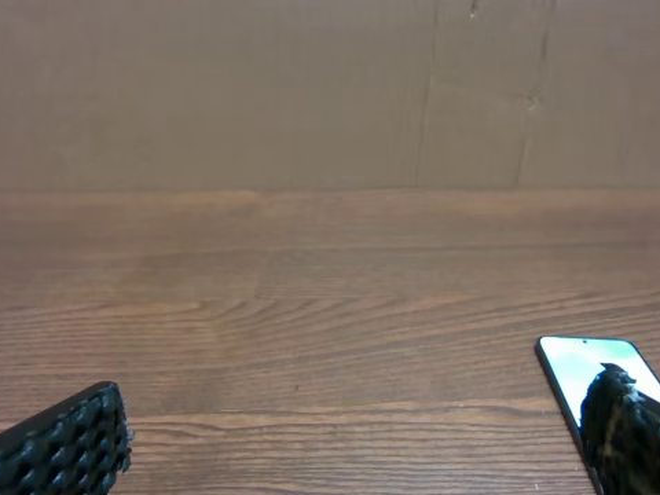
The range from the camera to the phone is 33 centimetres.
To grasp the phone, the jaws have to slide right.
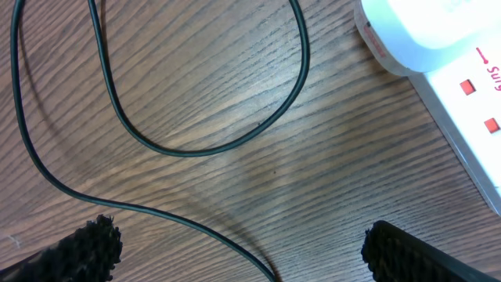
The range from the camera to the white adapter is 10 centimetres.
To grasp the white adapter, the jaws have to slide right.
